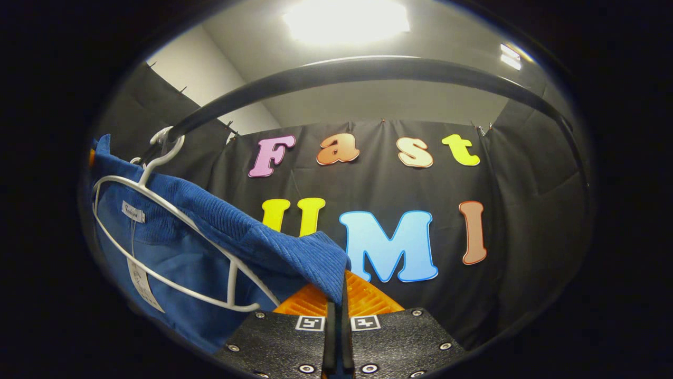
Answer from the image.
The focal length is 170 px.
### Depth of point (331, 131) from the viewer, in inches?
36.5 in

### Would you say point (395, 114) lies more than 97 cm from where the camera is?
Yep

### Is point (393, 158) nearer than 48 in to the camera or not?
Yep

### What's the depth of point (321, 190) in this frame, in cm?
71.9 cm

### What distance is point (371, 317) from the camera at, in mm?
61 mm

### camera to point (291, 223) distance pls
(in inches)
26.1 in

